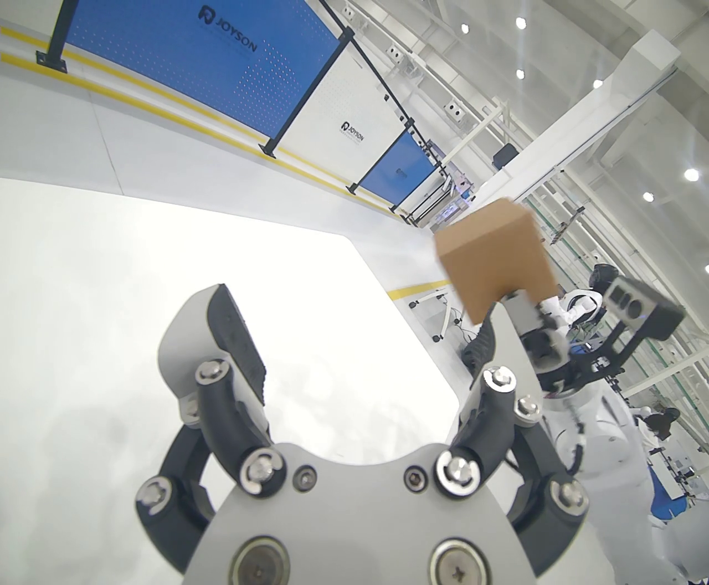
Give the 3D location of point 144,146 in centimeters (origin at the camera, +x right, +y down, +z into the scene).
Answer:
(-118.2, -79.0, 136.6)

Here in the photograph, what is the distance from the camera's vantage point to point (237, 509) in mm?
51

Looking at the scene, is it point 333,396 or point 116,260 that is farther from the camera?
point 333,396

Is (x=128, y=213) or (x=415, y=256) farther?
(x=415, y=256)

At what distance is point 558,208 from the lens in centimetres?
500.5

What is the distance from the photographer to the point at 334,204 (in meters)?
2.94

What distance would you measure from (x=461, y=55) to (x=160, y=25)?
17.114 feet

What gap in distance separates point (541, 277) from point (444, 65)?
20.272 ft

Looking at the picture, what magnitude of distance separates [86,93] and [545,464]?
2228 millimetres

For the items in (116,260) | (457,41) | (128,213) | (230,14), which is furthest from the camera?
(457,41)

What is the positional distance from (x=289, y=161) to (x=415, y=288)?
6.264 feet

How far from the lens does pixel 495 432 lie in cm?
7.1

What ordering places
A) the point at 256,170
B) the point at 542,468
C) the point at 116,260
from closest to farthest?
the point at 542,468 → the point at 116,260 → the point at 256,170

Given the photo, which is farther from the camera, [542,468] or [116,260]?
[116,260]

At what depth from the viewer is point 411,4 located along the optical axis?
424.5cm

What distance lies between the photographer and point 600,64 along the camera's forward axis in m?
3.04

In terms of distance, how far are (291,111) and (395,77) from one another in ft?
10.96

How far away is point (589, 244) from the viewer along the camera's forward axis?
480.5 centimetres

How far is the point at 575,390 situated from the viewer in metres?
0.28

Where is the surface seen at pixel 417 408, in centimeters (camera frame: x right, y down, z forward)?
(11.9, 24.5, 55.4)

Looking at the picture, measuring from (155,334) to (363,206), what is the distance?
357.0 centimetres

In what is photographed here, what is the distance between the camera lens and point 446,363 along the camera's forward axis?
235.9cm

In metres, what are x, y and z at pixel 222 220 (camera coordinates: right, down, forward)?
(-0.249, -0.128, 0.467)
